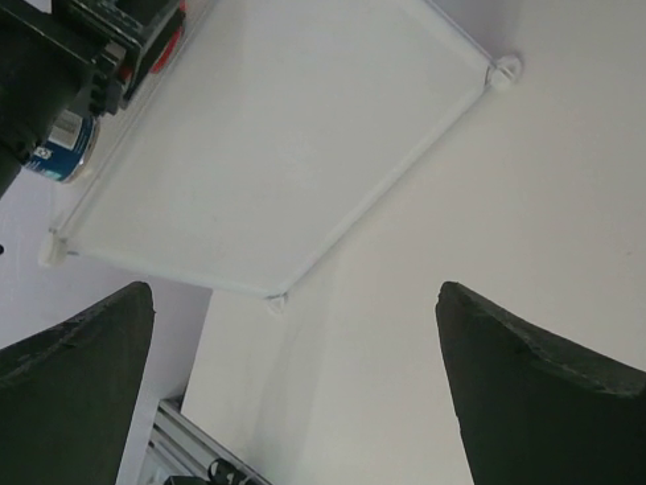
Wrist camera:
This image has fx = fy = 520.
(1) Is the table at 296,291 more than 54 in from where the picture was taken? Yes or no?
Solution: No
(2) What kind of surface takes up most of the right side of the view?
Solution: A plain, smooth off-white surface.
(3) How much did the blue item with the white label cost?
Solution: I can't tell its price from the photo.
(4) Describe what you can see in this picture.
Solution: A pale, flat panel or tray with small white pieces at its corners sits over a plain off-white surface. Two dark gripper fingers reach in from the lower left and lower right, and black equipment fills the upper left corner, partly covering a blue item with a white label. Some metal framing and dark parts show at the bottom left.
